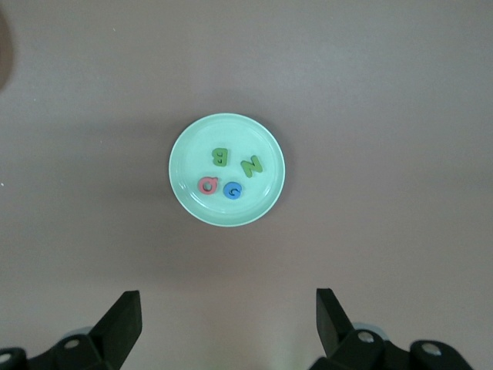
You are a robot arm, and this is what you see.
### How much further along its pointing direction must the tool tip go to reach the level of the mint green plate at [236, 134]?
362 millimetres ahead.

